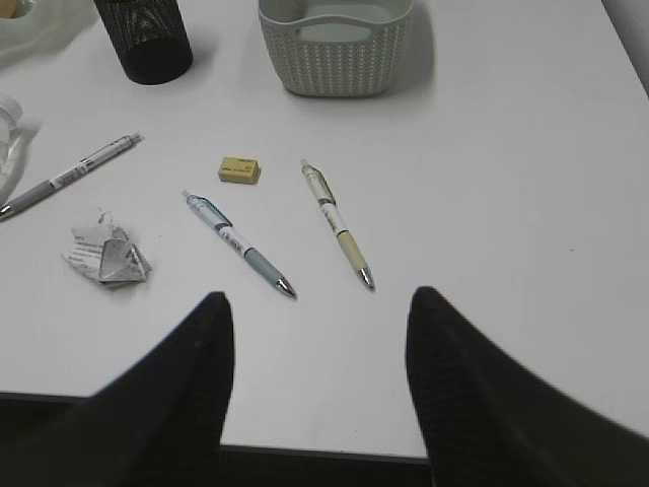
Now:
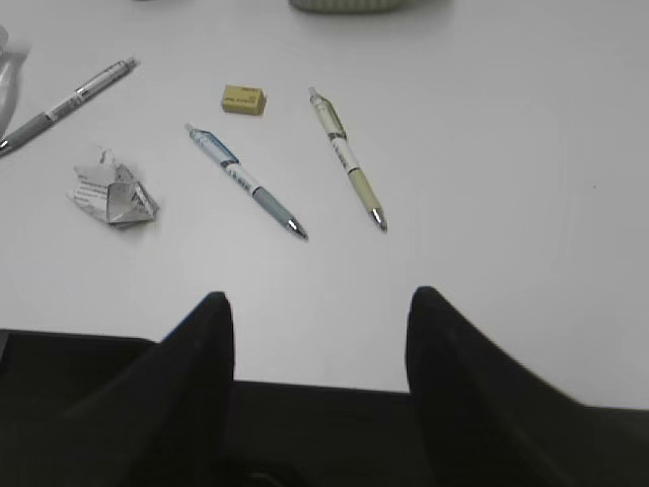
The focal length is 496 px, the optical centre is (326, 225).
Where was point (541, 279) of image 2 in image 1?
[528, 338]
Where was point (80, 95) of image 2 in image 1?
[84, 166]
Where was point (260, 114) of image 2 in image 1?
[254, 182]
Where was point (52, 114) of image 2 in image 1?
[55, 182]
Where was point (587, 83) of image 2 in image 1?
[560, 158]
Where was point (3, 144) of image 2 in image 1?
[5, 209]
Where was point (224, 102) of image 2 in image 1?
[221, 172]
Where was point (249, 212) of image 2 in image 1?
[240, 272]
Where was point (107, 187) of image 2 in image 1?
[103, 244]
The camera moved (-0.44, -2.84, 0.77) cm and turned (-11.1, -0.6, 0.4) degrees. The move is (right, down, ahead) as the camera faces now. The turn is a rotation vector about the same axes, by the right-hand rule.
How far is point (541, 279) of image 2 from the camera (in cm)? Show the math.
In image 1: (528, 338)
Lens distortion: small
Without the rotation = (528, 338) rotated by (11.1, 0.6, -0.4) degrees = (530, 239)
Shift in y = 239 - 279 = -40 px
Pixels from centre = 239 - 225 = 14 px
Depth = (focal length · move down - pixels from centre · move ahead) / shift = (496 · (-2.84) - 14 · 0.77) / (-40) = (-1408.64 - 10.78) / (-40) = -1419.42 / (-40) = 35.5 cm
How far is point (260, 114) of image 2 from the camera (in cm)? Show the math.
In image 1: (254, 182)
Lens distortion: small
Without the rotation = (254, 182) rotated by (11.1, 0.6, -0.4) degrees = (256, 83)
Shift in y = 83 - 114 = -31 px
Pixels from centre = 83 - 225 = -142 px
Depth = (focal length · move down - pixels from centre · move ahead) / shift = (496 · (-2.84) - (-142) · 0.77) / (-31) = (-1408.64 - (-109.34)) / (-31) = -1299.3 / (-31) = 41.9 cm
